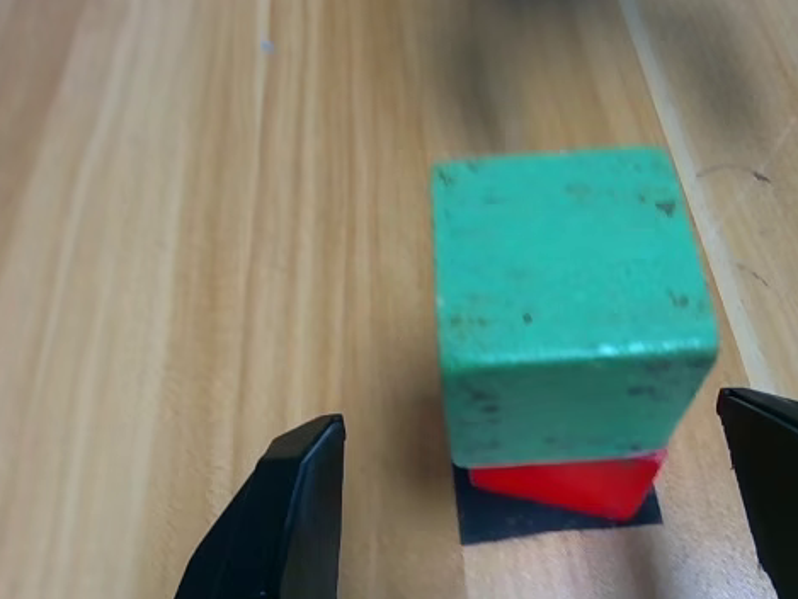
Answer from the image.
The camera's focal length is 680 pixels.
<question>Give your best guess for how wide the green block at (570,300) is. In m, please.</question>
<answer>about 0.041 m</answer>
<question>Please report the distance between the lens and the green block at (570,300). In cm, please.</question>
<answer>about 10.3 cm</answer>
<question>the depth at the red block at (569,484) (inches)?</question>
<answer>about 5.9 in</answer>
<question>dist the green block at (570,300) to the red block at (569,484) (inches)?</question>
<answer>about 2.3 in</answer>
